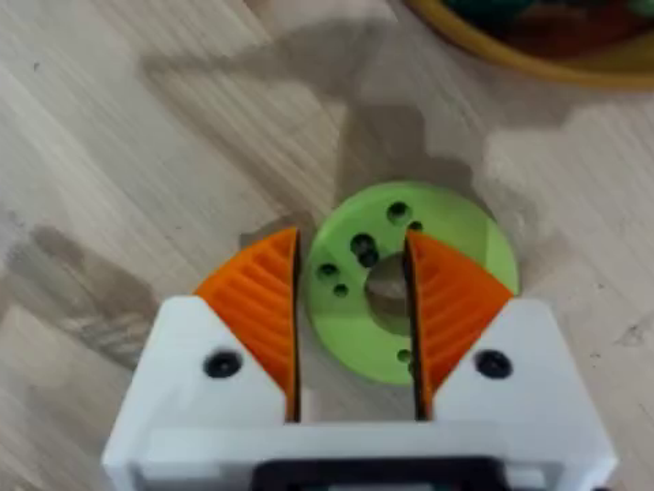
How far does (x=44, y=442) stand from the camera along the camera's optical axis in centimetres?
26.3

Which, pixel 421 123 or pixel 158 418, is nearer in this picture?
pixel 158 418

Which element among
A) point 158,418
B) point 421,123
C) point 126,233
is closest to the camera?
point 158,418

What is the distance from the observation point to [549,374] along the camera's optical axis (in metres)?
0.12

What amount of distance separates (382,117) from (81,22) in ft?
0.41

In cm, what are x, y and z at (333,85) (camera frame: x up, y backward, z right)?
(6.4, -19.8, 0.3)

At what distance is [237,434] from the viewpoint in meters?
0.11

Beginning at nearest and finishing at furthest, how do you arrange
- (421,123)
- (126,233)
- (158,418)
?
(158,418)
(421,123)
(126,233)

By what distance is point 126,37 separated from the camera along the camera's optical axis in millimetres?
198

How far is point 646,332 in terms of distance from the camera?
222mm

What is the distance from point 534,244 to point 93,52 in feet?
0.65

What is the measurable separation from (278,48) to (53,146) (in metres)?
0.10

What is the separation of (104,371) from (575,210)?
0.23 meters

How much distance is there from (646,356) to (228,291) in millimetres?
194

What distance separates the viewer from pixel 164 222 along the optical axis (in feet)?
0.72

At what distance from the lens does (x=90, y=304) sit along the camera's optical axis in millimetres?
236

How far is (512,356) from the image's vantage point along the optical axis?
4.96 inches

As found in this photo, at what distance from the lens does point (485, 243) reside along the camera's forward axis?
0.20 meters

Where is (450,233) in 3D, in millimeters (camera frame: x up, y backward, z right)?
(5, -205, 51)

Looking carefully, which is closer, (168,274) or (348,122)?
(348,122)

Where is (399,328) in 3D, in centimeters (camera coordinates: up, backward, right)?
(-3.6, -21.9, 3.2)

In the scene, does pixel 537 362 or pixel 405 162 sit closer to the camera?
pixel 537 362
